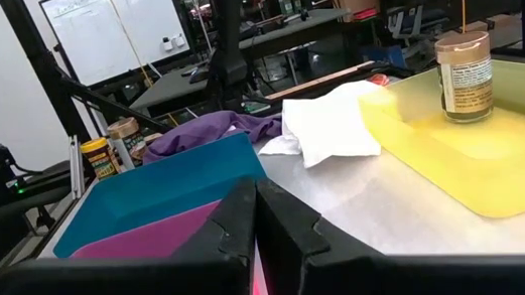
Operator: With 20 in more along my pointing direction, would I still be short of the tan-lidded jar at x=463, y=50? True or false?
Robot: false
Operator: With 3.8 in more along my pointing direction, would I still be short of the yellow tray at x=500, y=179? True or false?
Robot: true
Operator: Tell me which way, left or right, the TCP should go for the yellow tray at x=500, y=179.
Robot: right
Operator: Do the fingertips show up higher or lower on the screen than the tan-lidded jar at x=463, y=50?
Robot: lower
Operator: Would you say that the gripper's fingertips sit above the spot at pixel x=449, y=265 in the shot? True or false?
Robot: true
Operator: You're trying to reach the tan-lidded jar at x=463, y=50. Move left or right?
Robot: right
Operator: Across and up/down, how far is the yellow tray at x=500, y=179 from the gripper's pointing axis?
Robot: right 8.8 in, then down 3.1 in
